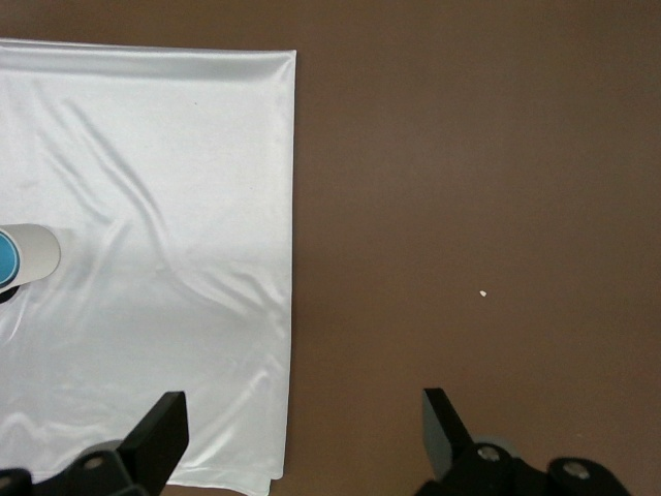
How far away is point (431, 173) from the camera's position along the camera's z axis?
1.989ft

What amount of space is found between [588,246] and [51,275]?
84.5cm

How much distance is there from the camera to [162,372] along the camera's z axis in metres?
0.645

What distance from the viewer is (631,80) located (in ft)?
1.930

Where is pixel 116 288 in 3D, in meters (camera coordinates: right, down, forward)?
(-0.342, 0.062, 0.627)

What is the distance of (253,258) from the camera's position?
2.038 feet

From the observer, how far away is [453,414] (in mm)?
126

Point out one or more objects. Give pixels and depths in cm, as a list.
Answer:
- mug [36,253]: 56.9 cm
- cloth [155,186]: 60.8 cm

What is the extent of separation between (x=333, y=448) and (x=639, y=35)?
79.0cm

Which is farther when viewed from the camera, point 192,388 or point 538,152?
point 192,388

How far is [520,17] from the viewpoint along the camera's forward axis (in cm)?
57.8

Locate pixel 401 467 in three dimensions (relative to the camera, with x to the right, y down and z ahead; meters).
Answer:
(0.115, 0.366, 0.668)

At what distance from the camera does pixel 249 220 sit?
2.015 feet

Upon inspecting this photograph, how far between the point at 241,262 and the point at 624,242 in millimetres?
599

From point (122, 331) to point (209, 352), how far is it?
0.469ft

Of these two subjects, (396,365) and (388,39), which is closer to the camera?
(388,39)

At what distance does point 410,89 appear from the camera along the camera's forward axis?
0.591 metres
